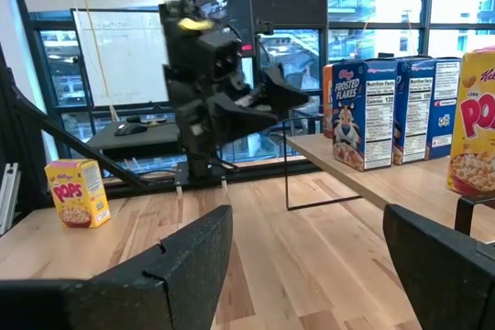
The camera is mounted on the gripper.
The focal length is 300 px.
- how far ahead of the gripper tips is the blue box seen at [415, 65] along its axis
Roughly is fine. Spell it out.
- two hundred forty-nine millimetres
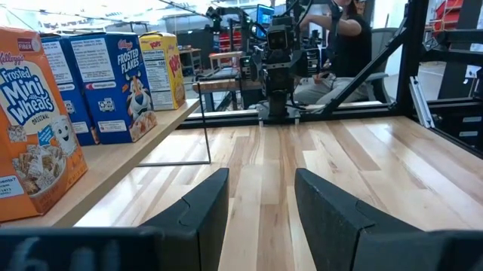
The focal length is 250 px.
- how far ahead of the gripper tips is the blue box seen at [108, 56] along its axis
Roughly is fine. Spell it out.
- one hundred sixty-six millimetres
